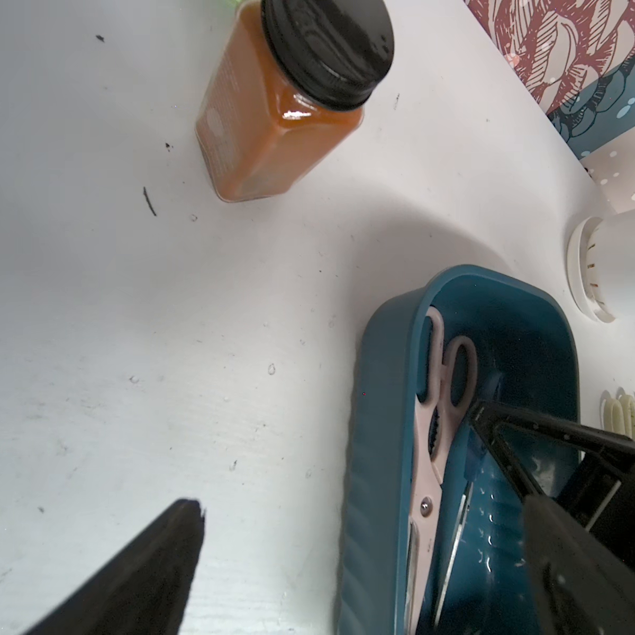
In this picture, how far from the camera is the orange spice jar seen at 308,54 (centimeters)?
roughly 10.4 cm
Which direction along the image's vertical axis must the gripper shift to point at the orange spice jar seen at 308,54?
up
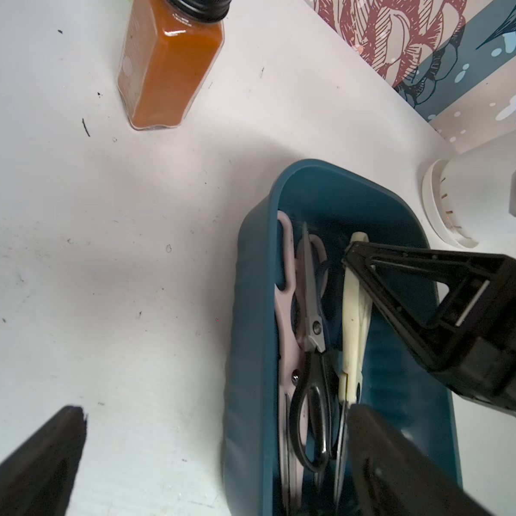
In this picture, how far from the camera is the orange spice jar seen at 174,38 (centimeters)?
roughly 15.1 cm
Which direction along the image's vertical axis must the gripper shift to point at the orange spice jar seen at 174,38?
up
